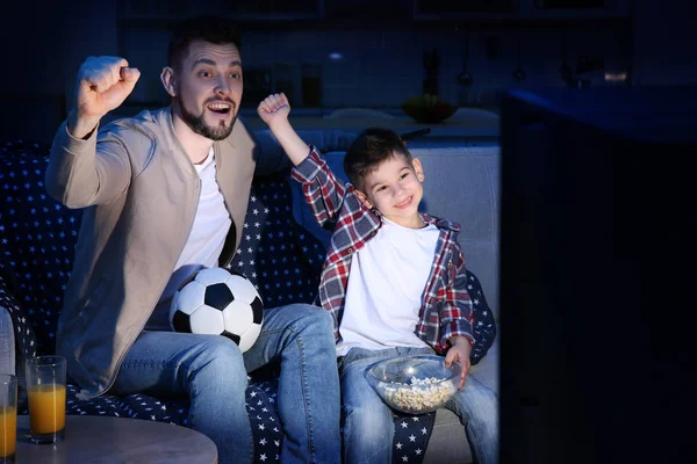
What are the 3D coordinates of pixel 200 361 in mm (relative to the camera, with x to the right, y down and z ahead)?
(-300, 262, 1858)

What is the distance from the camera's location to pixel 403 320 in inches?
85.1

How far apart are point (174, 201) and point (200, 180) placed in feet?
0.28

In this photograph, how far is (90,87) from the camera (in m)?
1.63

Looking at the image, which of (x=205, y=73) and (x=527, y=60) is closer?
(x=205, y=73)

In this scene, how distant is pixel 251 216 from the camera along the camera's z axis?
2391 millimetres

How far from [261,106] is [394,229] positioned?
44cm

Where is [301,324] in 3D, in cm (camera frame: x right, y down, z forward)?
(-10, 21, 205)

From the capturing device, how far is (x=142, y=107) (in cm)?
464

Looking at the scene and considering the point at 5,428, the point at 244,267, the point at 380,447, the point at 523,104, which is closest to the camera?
the point at 523,104

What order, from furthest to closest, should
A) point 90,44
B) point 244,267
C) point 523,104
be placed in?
1. point 90,44
2. point 244,267
3. point 523,104

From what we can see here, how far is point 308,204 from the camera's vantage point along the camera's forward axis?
2.29 metres

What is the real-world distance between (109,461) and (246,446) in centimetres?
45

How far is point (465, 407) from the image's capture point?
1978mm

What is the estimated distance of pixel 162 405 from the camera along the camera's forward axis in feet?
6.32

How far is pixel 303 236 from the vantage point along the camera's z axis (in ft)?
7.98

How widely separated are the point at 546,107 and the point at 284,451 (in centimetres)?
157

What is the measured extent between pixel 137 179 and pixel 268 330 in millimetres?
450

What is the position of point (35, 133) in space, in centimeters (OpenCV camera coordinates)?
(-148, -46, 434)

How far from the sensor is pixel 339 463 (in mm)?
1905

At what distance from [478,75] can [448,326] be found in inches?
124

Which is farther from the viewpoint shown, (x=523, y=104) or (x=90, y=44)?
(x=90, y=44)

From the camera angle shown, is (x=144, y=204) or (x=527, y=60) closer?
(x=144, y=204)
